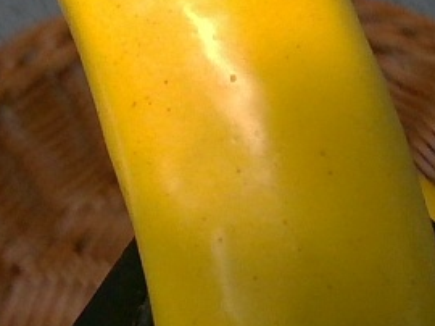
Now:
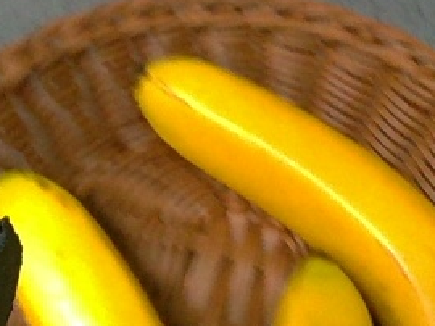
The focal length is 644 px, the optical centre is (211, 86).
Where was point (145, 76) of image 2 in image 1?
hidden
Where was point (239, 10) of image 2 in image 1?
hidden
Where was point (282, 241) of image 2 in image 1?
hidden
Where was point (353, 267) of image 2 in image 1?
out of view
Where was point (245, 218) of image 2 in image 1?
hidden
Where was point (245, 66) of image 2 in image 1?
hidden
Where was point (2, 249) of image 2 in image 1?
on the gripper
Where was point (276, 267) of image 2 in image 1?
out of view
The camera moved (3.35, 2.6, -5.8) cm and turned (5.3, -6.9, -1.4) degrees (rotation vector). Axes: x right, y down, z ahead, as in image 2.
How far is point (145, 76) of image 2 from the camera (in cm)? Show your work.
Same point in image 1: hidden, so can't triangulate
Depth by eye ≈ 25.9 cm
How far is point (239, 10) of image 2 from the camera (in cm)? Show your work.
Same point in image 1: hidden, so can't triangulate
Depth by eye ≈ 26.1 cm
